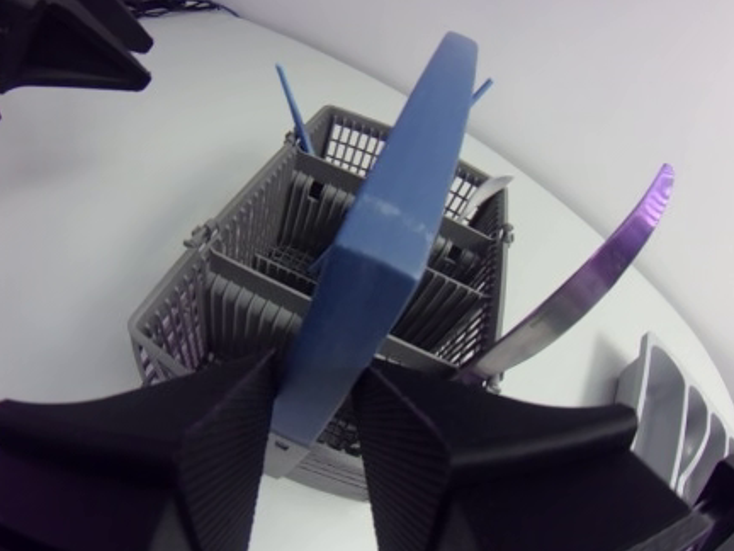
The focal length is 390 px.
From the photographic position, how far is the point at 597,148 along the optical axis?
486 millimetres

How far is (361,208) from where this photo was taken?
2.88 inches

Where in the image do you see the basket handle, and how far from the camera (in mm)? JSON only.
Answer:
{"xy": [388, 228], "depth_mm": 72}

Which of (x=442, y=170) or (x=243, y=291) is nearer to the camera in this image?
(x=442, y=170)

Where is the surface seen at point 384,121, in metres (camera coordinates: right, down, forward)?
(0.029, -0.217, 0.519)

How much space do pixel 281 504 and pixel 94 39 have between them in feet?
0.904

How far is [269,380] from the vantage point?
0.094 meters

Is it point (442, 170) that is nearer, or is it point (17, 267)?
point (442, 170)

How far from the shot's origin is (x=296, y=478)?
211mm

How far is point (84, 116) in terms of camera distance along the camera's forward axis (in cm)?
35.5

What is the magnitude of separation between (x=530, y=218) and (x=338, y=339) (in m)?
0.468

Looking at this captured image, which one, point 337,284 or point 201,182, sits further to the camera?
point 201,182

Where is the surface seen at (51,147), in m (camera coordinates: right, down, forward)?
(-0.351, -0.144, 0.310)

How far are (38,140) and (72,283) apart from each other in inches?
9.24

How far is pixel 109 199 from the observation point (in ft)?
0.976

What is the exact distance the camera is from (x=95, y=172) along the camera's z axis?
1.018 feet

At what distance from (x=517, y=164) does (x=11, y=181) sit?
0.695m

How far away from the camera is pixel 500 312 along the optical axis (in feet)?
0.634
